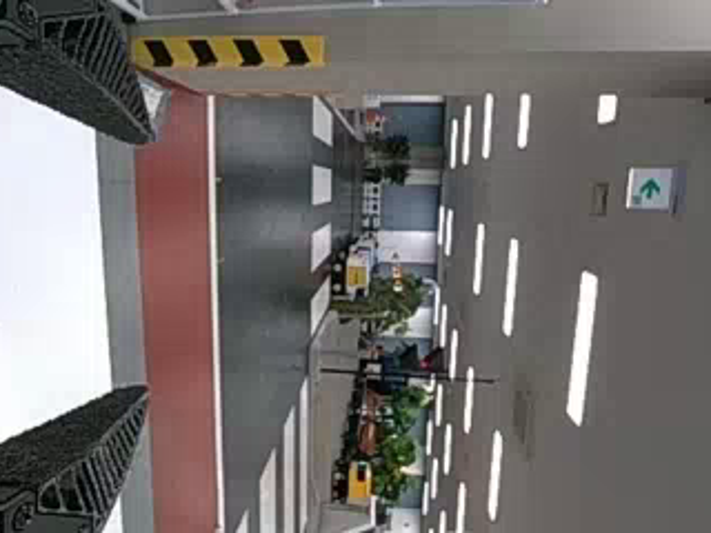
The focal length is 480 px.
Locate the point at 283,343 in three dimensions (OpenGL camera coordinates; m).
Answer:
(-0.771, -0.816, -5.107)

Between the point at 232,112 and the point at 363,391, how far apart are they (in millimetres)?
10804

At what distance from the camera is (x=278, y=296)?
4824mm

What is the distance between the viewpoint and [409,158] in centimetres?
1477.5

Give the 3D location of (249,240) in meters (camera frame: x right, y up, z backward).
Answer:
(-0.842, 0.203, -3.811)

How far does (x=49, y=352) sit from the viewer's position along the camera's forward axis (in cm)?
41.5

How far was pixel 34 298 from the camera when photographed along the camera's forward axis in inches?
15.57

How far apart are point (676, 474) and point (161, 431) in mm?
2811

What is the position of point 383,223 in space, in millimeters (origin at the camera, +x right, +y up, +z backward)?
(853, 1353, -15091)

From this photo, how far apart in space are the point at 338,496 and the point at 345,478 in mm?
333

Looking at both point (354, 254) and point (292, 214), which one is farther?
point (354, 254)

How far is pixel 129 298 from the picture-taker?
211.2cm

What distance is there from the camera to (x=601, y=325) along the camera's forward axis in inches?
146.81

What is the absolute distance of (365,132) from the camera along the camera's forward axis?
14.029 m

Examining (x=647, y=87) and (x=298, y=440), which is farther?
(x=298, y=440)

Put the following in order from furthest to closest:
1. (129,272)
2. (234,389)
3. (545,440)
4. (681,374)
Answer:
(545,440)
(234,389)
(681,374)
(129,272)

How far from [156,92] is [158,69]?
0.305 m

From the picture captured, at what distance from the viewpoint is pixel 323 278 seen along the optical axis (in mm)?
7896

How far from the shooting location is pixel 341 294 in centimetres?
906.4

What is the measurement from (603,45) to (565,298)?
311.6cm

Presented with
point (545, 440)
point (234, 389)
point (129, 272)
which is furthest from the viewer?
point (545, 440)

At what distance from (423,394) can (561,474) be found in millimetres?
8782

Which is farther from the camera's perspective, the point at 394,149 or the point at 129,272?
the point at 394,149
